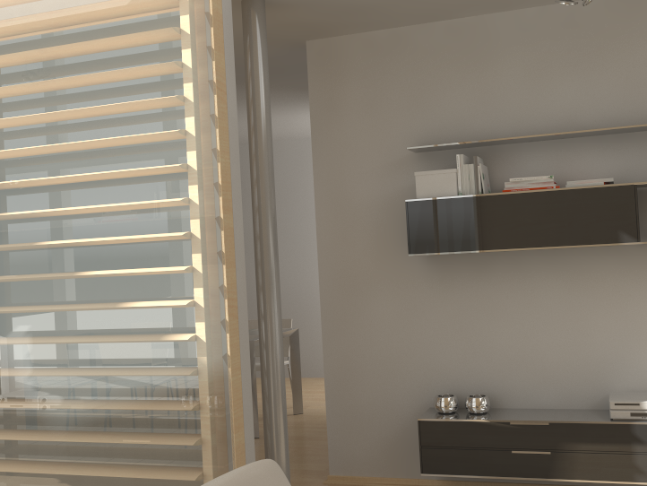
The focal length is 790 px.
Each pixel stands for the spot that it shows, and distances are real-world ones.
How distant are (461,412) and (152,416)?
2.01 m

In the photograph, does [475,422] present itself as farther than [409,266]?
No

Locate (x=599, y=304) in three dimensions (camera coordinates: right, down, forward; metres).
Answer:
(1.50, 0.33, 4.29)

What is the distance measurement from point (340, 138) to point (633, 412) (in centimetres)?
224

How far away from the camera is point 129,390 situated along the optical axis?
2.89 m

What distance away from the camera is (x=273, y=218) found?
402 centimetres

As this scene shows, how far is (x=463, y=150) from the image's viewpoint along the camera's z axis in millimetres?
4543

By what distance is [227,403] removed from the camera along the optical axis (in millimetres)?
3577

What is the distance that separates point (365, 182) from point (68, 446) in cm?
263

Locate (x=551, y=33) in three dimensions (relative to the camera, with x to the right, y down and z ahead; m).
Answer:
(1.27, -1.16, 4.36)

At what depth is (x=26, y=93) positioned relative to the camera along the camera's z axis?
247 cm

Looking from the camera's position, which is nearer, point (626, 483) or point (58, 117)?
point (58, 117)

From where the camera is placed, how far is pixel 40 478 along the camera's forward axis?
244 centimetres

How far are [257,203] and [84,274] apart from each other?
1426 millimetres

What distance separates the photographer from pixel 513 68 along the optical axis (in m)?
4.44

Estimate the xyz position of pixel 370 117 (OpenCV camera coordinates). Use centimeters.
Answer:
(28, -75, 474)

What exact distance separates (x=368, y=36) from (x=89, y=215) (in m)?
2.55

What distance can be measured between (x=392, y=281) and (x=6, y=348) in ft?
8.89

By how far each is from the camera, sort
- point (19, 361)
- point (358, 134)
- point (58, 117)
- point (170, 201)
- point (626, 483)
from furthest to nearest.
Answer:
point (358, 134) → point (626, 483) → point (170, 201) → point (58, 117) → point (19, 361)

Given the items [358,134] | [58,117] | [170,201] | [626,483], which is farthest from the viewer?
[358,134]

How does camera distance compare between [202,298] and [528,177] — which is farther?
[528,177]

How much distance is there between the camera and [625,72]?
13.9 feet

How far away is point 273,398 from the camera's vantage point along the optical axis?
157 inches
